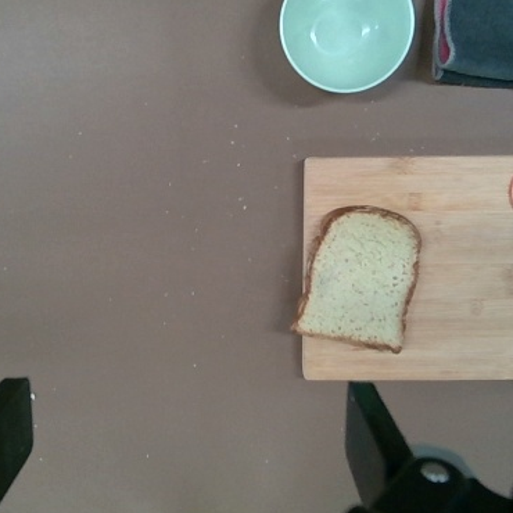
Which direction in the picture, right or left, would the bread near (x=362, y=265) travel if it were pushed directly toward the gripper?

left

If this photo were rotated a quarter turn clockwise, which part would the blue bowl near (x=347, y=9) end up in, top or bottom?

bottom

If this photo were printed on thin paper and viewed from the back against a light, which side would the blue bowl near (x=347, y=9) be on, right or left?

left

